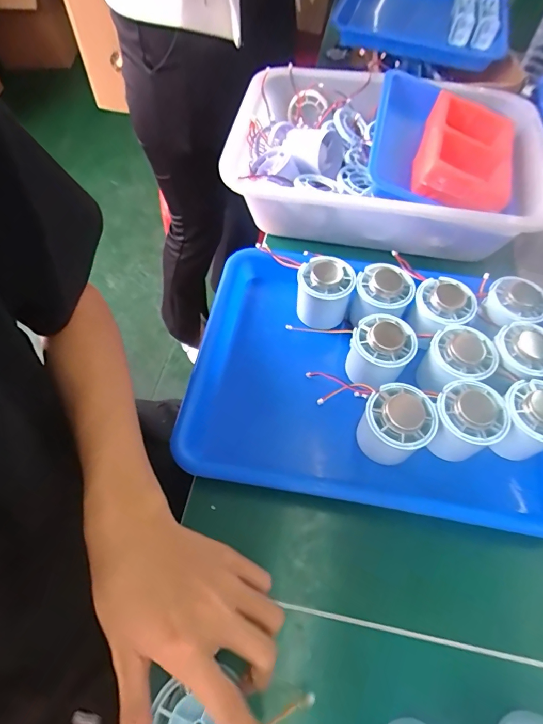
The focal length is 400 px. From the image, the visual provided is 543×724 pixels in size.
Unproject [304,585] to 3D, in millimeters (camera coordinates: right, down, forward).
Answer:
(25, 170, 303)

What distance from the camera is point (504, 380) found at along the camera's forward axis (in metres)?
0.349

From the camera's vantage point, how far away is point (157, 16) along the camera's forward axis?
1.626ft

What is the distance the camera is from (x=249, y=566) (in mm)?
261

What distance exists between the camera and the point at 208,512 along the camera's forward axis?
32.7 cm

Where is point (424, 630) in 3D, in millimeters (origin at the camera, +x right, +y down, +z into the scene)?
(111, 195, 290)

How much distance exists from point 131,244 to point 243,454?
1417mm

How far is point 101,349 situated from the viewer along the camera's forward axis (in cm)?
33.1

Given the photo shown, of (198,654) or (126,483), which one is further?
(126,483)

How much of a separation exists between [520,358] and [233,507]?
0.274 metres

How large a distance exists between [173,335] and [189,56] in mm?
761

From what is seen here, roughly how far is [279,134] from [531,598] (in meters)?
0.522

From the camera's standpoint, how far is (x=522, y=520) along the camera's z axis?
0.987 ft

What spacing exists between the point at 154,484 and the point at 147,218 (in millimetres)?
1504

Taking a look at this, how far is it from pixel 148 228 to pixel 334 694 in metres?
1.538

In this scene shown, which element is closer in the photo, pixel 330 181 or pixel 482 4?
pixel 330 181

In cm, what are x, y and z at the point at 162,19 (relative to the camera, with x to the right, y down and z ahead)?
(-13.5, -42.4, 49.5)

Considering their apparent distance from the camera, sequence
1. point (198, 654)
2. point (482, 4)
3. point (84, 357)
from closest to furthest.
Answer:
point (198, 654), point (84, 357), point (482, 4)

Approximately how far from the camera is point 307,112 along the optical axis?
544 mm

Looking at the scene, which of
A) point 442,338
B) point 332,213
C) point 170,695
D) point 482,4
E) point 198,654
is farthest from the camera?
point 482,4

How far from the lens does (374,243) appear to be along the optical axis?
18.28 inches

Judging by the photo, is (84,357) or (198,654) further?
(84,357)

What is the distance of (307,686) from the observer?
35.8 cm
